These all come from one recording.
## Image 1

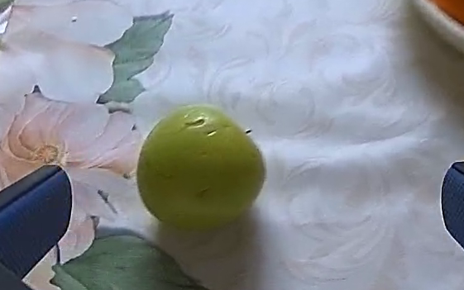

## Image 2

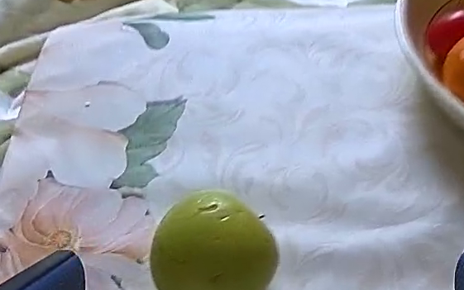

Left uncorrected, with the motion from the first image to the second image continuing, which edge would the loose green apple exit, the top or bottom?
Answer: bottom
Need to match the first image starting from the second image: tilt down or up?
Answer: down
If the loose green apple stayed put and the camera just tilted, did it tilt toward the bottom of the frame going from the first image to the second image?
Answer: no
